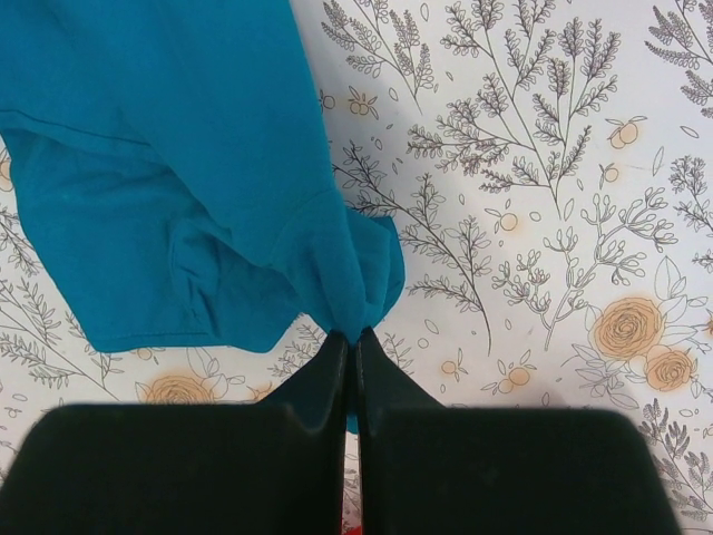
In this image, the depth of the teal t-shirt @ 167,167 is roughly 0.213 m.
The camera is separated from point 111,314 by 0.235 m.
In camera coordinates, point 644,144 has a depth of 0.212 m.
